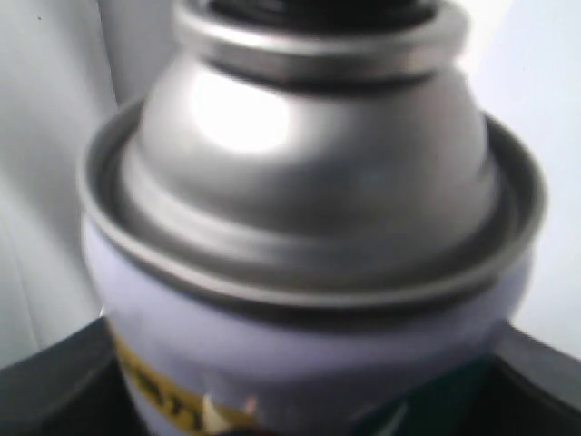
### what's the real distance the spot at (21, 160) to the spot at (528, 78)
A. 26 inches
B. 13 inches
C. 92 inches
D. 49 inches
A

### what's the real distance the spot at (79, 70) to the spot at (85, 129)
A. 3 inches
B. 6 inches
C. 2 inches
D. 1 inch
A

### what's the real distance the spot at (65, 205) to the spot at (544, 134)
A. 27 inches
B. 7 inches
C. 14 inches
D. 4 inches
A

### What is the depth value of the spot at (79, 70)?
A. 35 inches
B. 12 inches
C. 24 inches
D. 17 inches
C

### Which sits closer to the camera, the spot at (21, 160) or the spot at (488, 71), in this frame?
A. the spot at (488, 71)
B. the spot at (21, 160)
A

### Is the camera more than 20 inches away from the spot at (528, 78)?
A. Yes
B. No
B

### Looking at this photo, is the spot at (544, 134) or the spot at (85, 129) farther from where the picture was taken?
A. the spot at (85, 129)
B. the spot at (544, 134)
A

